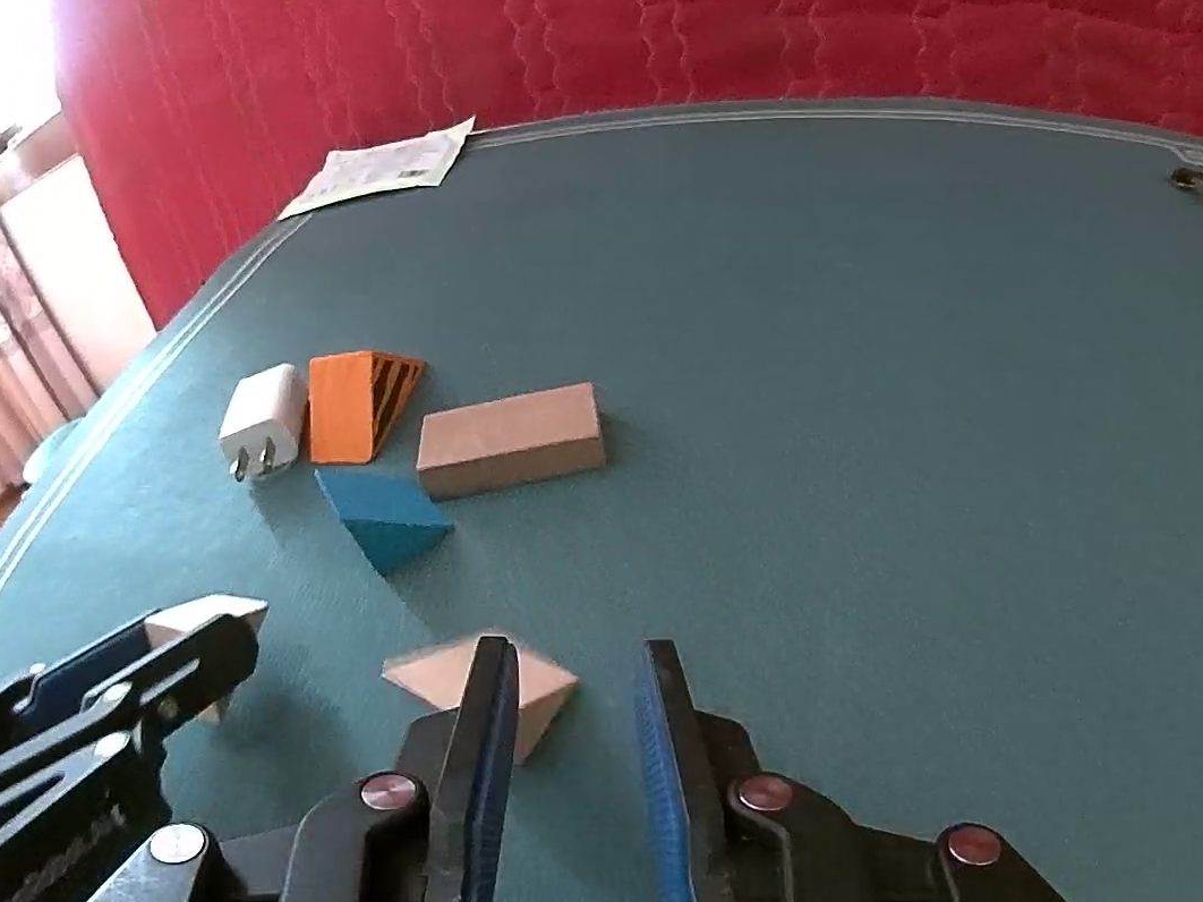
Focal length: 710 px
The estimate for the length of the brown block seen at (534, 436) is 0.060 m.
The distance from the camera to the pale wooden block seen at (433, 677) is 0.177 m.
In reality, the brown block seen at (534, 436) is 0.029 m wide.
